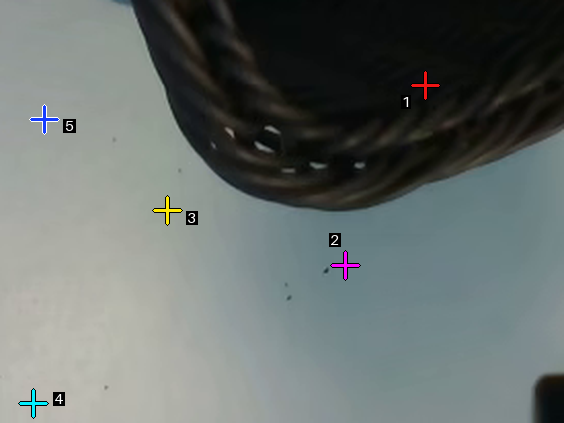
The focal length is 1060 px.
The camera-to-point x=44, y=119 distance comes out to 0.218 m.
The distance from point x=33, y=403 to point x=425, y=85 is 0.111 m.
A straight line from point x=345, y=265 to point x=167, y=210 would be 0.048 m long.
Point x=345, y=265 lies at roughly 0.257 m from the camera.
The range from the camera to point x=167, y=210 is 0.234 m.
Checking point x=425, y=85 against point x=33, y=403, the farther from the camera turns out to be point x=33, y=403.
